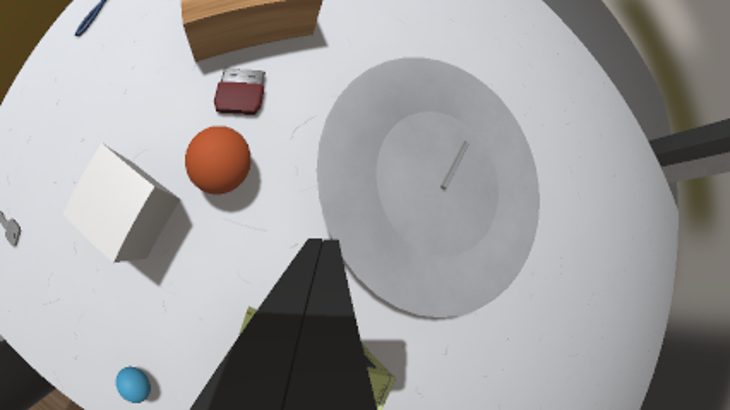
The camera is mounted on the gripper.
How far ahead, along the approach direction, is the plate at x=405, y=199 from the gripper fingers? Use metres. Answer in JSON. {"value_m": 0.088}
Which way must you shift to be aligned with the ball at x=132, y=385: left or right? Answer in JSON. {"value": "left"}
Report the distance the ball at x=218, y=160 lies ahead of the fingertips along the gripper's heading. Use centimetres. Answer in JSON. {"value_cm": 3.5}
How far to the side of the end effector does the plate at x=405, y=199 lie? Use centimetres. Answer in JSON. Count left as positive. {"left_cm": -4.6}
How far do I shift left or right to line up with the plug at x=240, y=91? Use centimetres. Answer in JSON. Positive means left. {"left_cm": 6.6}
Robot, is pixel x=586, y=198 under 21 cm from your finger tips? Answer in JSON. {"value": false}
